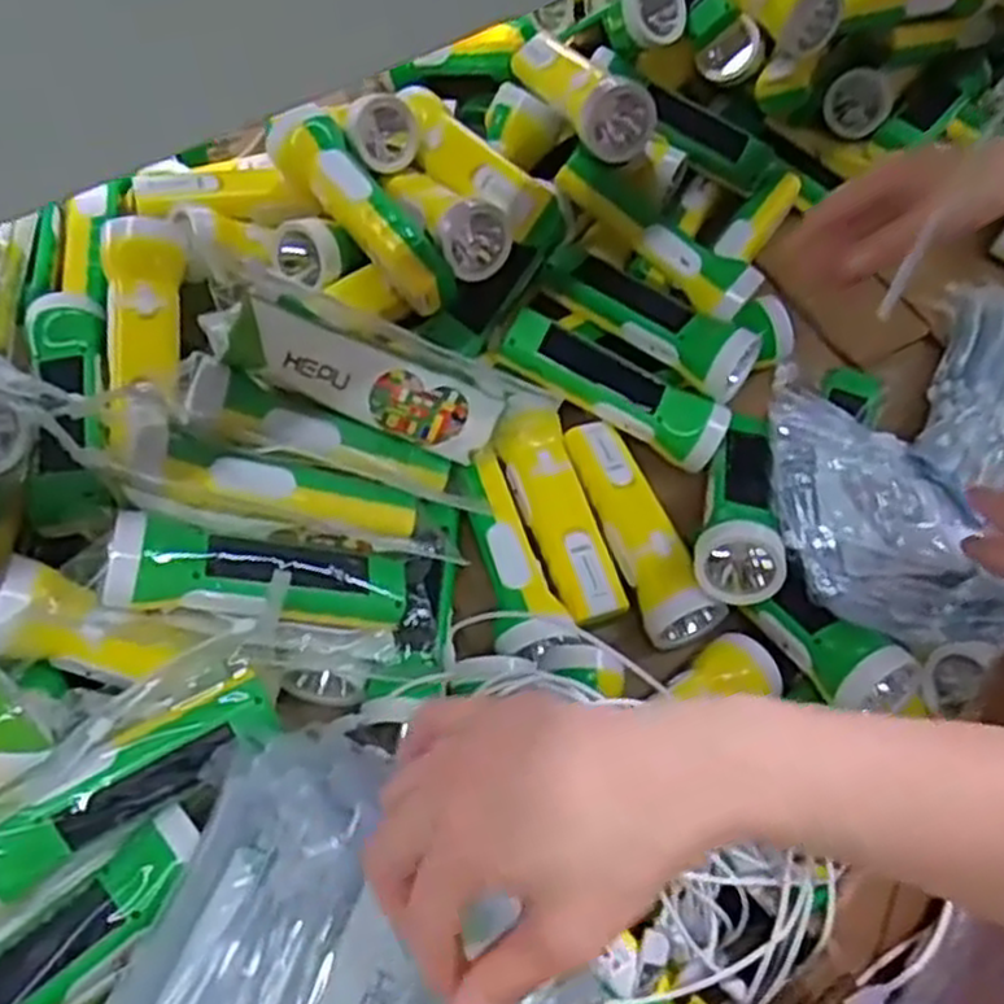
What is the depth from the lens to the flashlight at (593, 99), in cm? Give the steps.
Edge pixels: (533, 36), (645, 148)
Real size parallel to the image plane: about 11.9 cm
Size in pixels = sqrt((645 - 533)^2 + (148 - 36)^2) = 158 px
Focal length: about 930 px
Distance = focal length * real size / size in pixels = 930 * 11.9 / 158 = 70.0 cm
